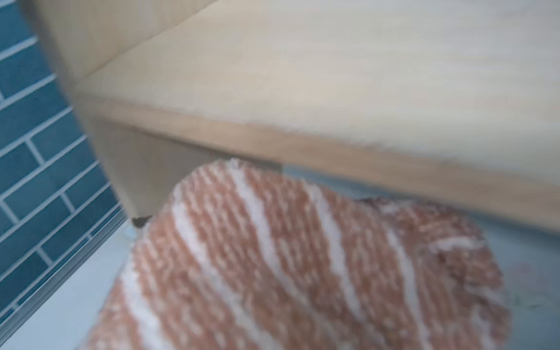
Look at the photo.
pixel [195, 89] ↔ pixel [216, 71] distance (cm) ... 1
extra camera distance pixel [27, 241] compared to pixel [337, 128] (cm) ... 30
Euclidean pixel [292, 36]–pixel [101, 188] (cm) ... 43
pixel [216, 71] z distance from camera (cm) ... 10
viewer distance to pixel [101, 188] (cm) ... 44
